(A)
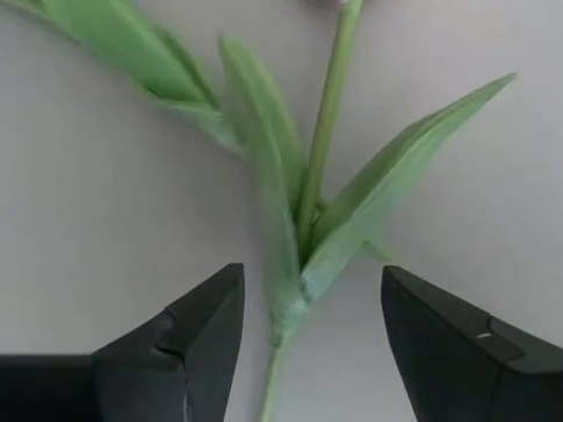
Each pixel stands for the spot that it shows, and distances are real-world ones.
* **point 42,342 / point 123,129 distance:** 9.3 cm
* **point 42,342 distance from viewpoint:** 14.5 cm
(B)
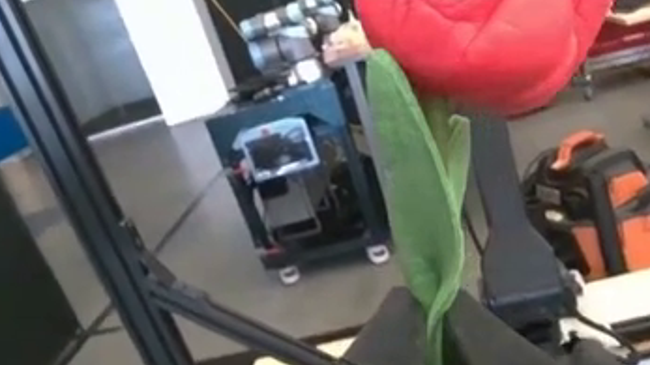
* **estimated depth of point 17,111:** 53.5 cm
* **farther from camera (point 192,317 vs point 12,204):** Point 12,204
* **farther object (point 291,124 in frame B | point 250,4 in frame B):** Point 250,4 in frame B
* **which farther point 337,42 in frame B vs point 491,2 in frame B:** Point 337,42 in frame B
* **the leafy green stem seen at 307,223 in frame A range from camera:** 11.1 cm
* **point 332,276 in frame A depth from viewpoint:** 11.1 cm
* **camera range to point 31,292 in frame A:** 13.8 cm
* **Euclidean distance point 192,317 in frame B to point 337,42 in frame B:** 230.0 cm
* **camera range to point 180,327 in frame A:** 6.6 cm
